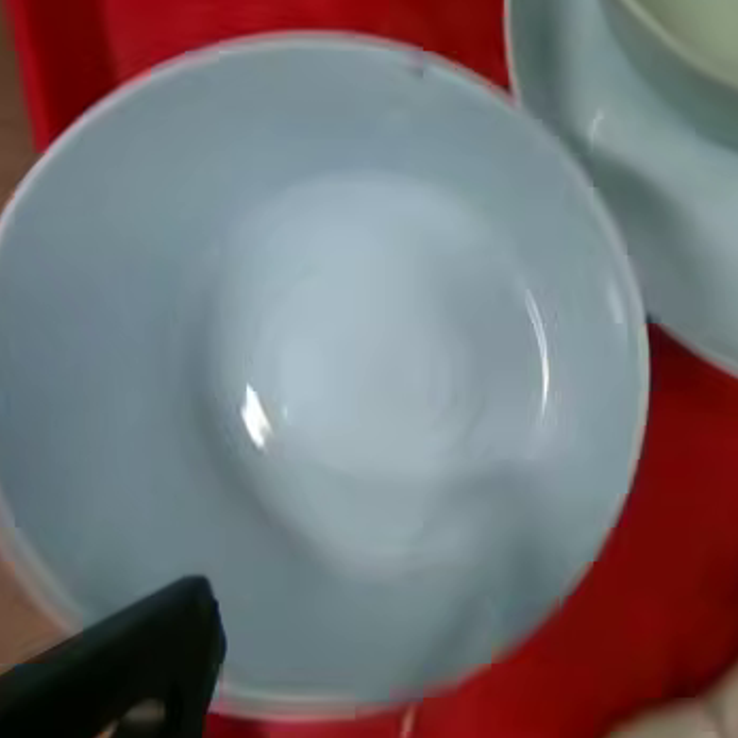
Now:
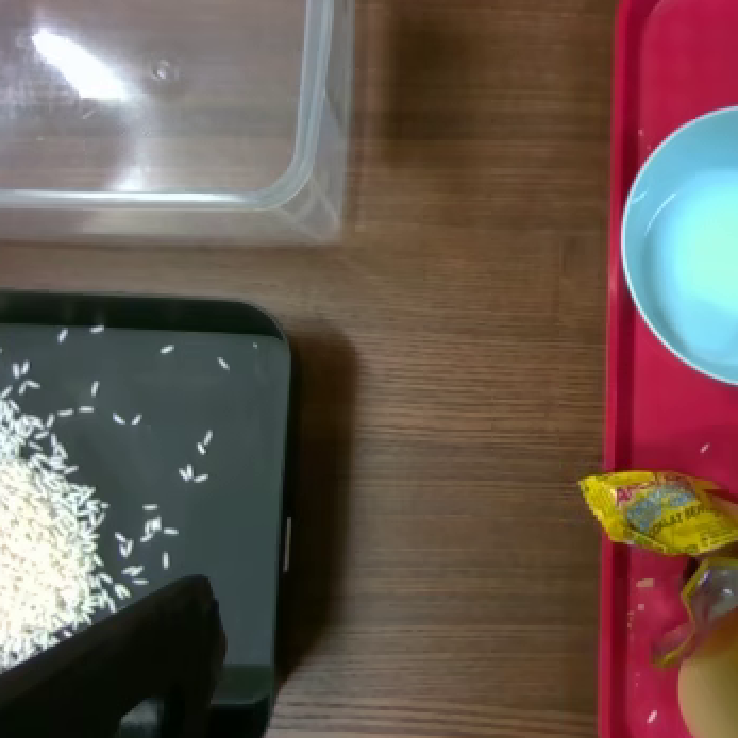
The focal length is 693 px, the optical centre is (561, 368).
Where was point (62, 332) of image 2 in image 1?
out of view
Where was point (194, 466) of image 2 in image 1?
out of view
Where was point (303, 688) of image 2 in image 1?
out of view
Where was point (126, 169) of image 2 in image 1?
out of view
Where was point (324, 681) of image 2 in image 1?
out of view
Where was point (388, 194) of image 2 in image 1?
out of view
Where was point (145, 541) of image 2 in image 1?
out of view
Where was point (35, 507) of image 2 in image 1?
out of view
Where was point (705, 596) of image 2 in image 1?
out of view
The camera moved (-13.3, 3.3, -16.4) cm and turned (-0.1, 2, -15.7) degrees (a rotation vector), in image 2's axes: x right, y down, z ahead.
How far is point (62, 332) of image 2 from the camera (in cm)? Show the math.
Match in image 1: out of view, so can't triangulate
Depth ≈ 30.6 cm
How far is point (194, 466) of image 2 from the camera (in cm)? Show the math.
Match in image 1: out of view, so can't triangulate
Depth ≈ 30.6 cm
